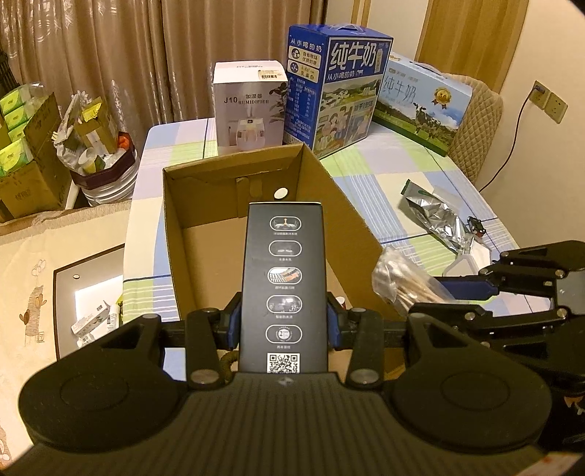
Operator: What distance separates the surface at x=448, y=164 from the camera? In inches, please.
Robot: 25.2 in
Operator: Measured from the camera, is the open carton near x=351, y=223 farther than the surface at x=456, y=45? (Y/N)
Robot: N
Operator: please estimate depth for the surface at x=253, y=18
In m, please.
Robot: 1.087 m
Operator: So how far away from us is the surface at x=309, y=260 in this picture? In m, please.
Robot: 0.132 m
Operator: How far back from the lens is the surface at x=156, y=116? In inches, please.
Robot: 54.4 in
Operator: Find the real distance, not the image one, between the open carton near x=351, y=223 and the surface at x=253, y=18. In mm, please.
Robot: 1346 mm
